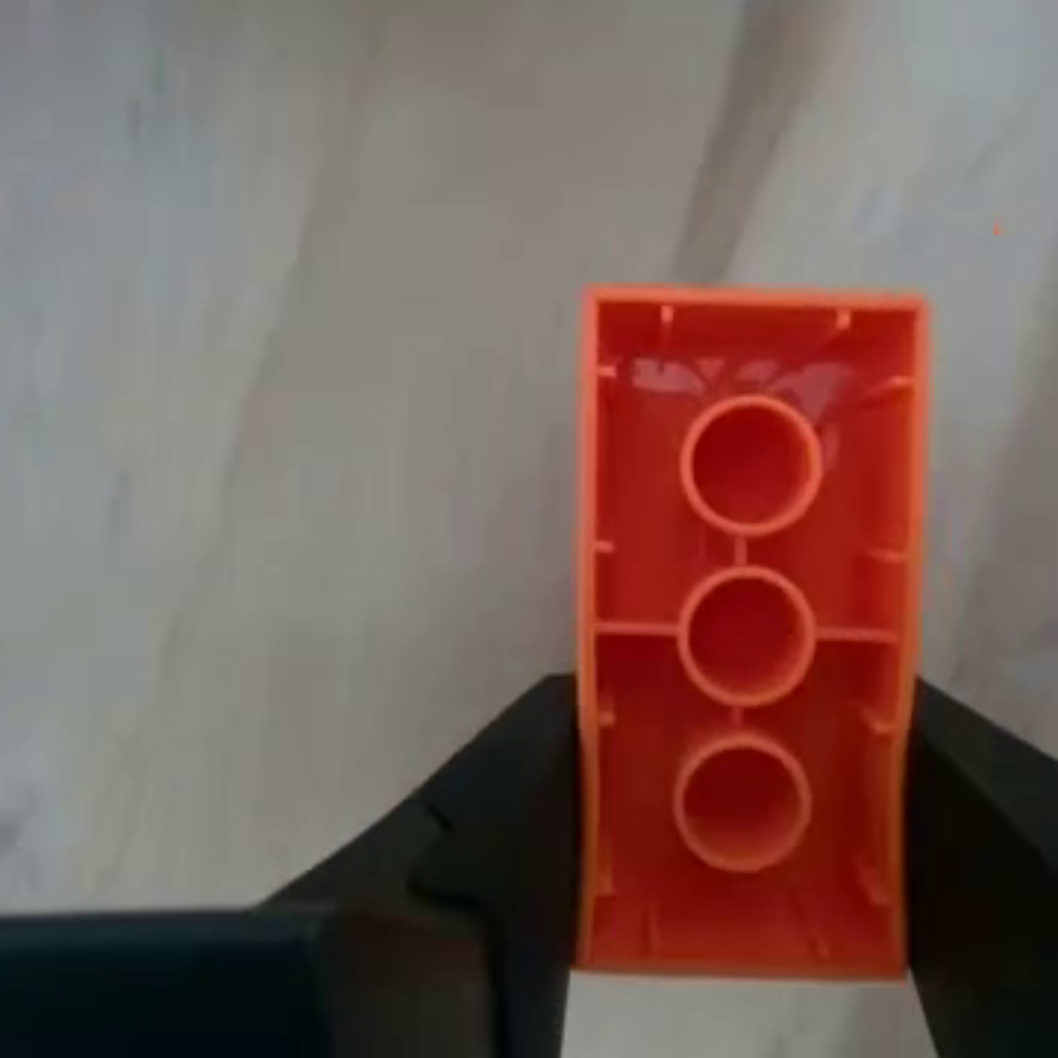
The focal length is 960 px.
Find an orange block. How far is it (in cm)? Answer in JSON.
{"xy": [756, 386], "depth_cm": 9.3}
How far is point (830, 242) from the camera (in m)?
0.12
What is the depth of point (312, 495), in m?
0.12
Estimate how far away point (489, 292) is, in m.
0.12
